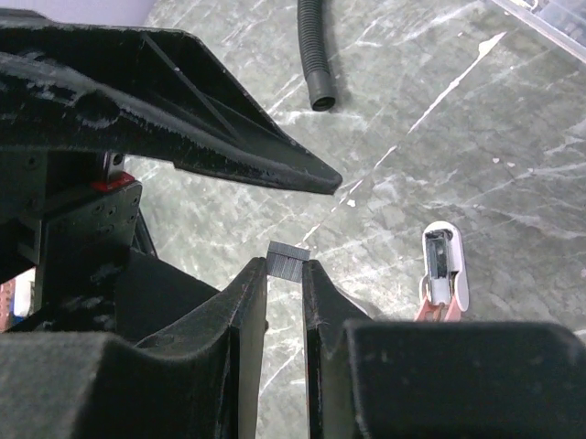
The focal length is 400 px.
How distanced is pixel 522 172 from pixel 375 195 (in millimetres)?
113

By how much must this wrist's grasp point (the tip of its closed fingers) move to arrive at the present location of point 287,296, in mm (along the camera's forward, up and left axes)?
(236, -57, 3)

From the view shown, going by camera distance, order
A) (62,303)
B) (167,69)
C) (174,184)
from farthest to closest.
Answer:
1. (174,184)
2. (62,303)
3. (167,69)

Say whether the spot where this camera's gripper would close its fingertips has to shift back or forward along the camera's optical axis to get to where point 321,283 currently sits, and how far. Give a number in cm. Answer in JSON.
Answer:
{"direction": "back", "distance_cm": 3.5}

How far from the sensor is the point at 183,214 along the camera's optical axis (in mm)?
508

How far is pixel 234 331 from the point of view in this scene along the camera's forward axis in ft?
0.26

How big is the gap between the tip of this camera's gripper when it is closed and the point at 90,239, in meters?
0.08

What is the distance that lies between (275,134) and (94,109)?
0.209 feet

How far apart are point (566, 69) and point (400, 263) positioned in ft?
0.59

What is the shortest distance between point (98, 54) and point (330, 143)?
0.926 ft

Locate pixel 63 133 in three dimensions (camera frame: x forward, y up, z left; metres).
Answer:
(0.093, 0.020, 0.053)

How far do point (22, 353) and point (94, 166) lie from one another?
0.15 m

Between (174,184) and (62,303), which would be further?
(174,184)

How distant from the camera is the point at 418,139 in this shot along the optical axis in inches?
12.72

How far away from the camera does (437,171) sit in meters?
0.31

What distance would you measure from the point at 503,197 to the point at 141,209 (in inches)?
18.45

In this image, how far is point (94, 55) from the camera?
0.368 feet

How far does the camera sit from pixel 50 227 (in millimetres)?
142

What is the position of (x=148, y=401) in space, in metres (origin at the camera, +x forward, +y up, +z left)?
(0.041, -0.019, 0.015)

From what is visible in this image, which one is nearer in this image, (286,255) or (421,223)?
(286,255)

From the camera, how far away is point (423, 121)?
12.71 inches

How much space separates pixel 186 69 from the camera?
14.7 cm

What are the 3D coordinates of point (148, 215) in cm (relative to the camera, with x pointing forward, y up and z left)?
(55.7, 0.6, 20.1)

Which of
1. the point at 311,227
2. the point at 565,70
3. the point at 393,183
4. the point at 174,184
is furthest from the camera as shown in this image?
the point at 174,184

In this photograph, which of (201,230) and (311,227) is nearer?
(311,227)

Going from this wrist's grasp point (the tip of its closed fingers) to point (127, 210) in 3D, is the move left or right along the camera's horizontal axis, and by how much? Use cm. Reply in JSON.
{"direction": "left", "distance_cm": 7.1}

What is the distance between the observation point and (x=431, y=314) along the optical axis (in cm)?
26.7
